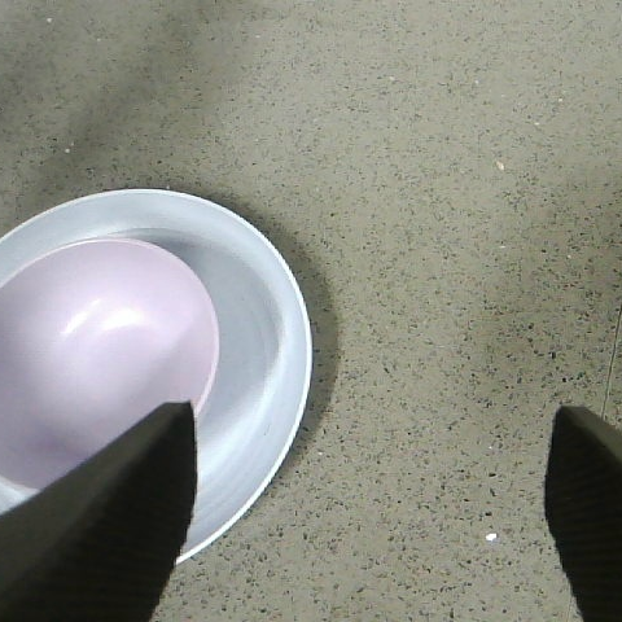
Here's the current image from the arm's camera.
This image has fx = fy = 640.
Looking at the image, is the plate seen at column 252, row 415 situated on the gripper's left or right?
The plate seen at column 252, row 415? left.
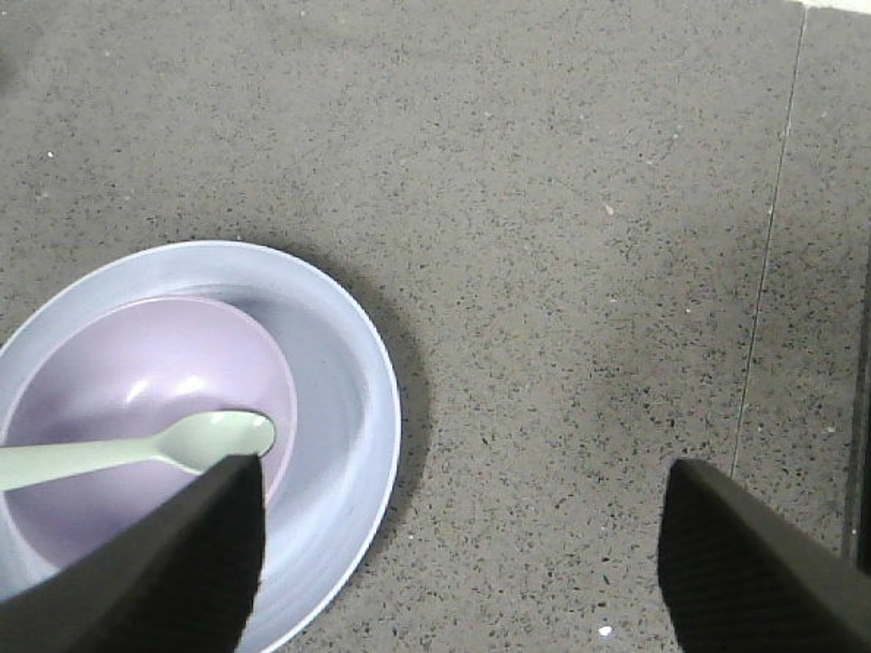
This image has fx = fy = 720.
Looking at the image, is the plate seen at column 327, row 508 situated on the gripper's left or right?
The plate seen at column 327, row 508? left.
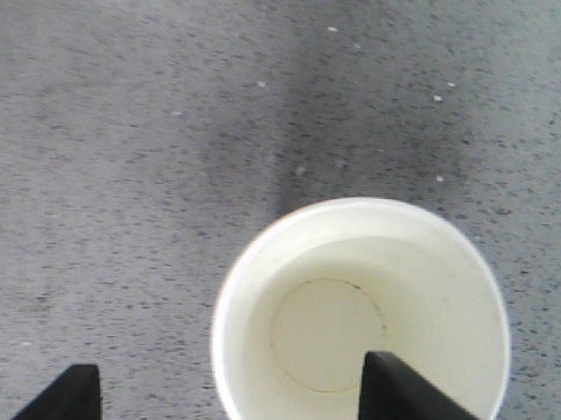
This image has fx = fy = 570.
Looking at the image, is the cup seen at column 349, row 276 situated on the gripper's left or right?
The cup seen at column 349, row 276? right.
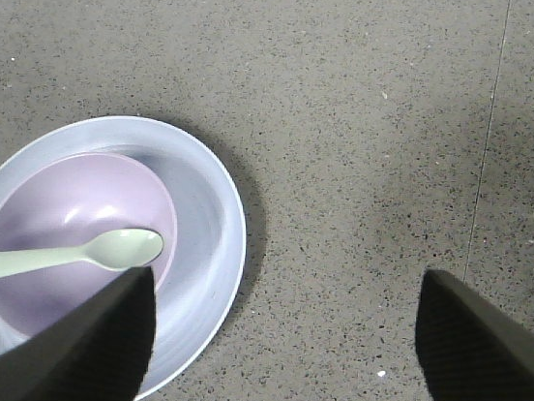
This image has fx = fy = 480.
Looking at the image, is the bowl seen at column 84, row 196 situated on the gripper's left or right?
The bowl seen at column 84, row 196? left.
